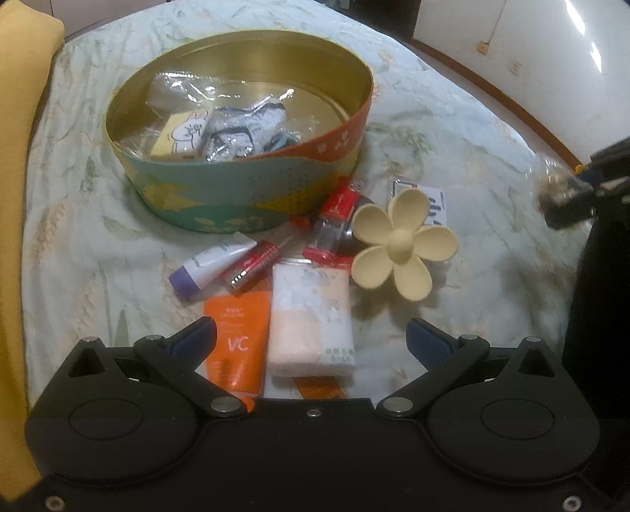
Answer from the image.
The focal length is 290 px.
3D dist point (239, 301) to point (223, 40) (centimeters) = 33.2
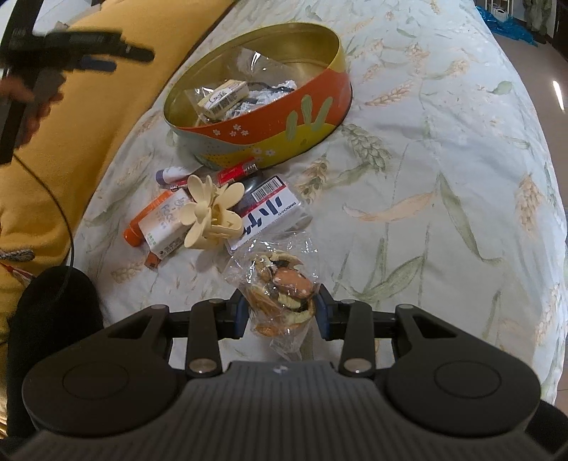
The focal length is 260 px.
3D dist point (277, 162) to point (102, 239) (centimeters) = 30.6
